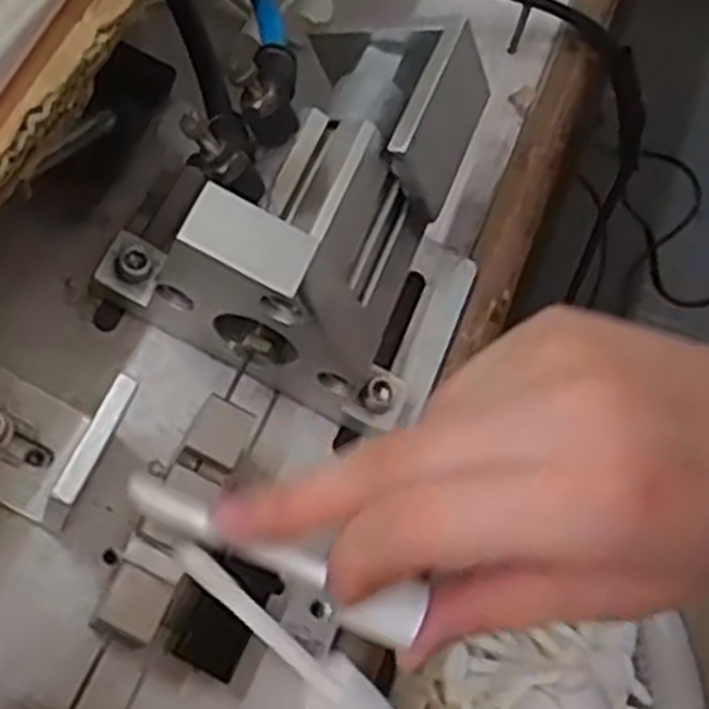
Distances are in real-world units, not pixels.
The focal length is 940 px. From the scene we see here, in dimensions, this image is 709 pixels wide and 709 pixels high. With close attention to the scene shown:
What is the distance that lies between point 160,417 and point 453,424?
0.370 feet

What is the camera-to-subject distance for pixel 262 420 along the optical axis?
0.312 metres

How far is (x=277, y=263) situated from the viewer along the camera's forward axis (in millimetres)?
254

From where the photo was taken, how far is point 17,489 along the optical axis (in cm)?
27.3

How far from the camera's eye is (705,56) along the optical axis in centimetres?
139.4

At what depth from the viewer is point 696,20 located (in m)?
1.424

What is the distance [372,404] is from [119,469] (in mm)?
84

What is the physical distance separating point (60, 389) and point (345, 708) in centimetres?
12.7

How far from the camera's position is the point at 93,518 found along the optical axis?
11.16 inches

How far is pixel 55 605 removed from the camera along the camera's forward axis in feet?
0.896

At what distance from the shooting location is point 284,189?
0.272 metres

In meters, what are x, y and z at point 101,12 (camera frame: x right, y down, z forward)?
(-0.067, -0.090, 0.235)

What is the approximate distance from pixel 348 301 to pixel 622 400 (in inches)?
3.53

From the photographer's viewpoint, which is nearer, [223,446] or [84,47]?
[84,47]

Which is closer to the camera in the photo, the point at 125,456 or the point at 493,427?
the point at 493,427

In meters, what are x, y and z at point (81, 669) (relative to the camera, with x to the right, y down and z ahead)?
(-0.079, 0.090, 0.271)

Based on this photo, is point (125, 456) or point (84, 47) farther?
point (125, 456)

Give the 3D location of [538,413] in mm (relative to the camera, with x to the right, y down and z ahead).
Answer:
(40, 13, 218)

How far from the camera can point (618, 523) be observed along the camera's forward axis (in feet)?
0.666

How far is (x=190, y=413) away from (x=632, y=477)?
149 mm

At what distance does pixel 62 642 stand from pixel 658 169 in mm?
1207
